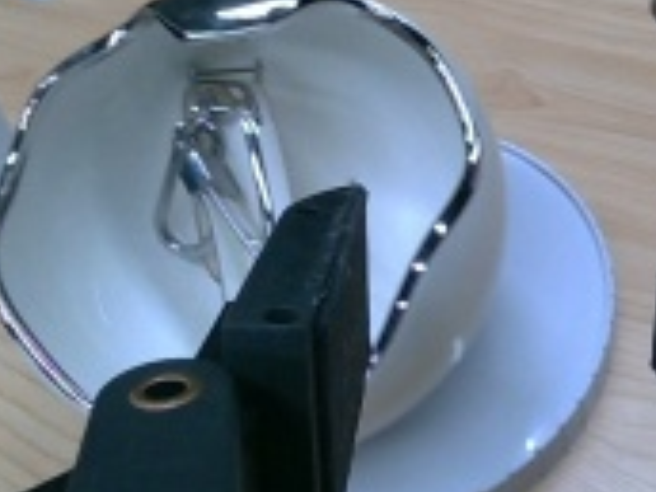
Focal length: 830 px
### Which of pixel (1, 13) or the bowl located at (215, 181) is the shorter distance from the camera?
the bowl located at (215, 181)

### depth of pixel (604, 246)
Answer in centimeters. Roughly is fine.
27 cm

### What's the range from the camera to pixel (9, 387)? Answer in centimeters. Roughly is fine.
31 cm

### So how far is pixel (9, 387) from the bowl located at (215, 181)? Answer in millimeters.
115 mm

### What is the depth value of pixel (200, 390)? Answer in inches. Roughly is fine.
3 in

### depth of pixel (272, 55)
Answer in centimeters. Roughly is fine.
27 cm

